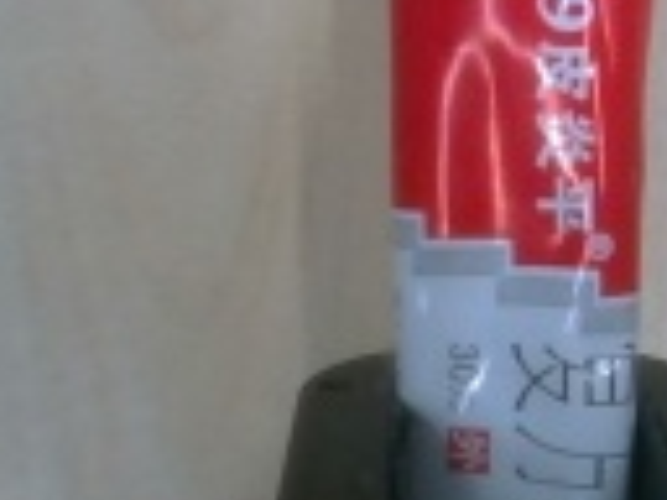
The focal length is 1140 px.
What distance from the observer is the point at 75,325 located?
0.438 feet

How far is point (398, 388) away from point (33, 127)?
0.207ft

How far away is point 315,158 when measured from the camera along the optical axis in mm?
131

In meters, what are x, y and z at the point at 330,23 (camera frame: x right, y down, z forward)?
(0.000, -0.025, 0.130)

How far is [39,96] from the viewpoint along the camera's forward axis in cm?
13.3

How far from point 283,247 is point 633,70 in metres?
0.056

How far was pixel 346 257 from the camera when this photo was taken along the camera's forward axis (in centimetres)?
13.1

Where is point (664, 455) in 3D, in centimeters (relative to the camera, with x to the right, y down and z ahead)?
(2.4, 1.5, 8.0)

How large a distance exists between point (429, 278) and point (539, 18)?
0.020 meters

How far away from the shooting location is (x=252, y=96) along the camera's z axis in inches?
5.15

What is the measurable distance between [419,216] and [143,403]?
58mm

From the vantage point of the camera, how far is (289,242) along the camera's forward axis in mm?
131

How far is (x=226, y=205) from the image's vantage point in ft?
0.432

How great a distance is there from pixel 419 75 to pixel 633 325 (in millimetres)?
25

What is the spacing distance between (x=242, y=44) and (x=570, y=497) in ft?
0.228

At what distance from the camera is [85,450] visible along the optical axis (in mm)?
134

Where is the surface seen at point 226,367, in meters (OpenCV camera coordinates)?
(-0.012, 0.014, 0.133)

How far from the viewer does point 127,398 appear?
5.26 inches
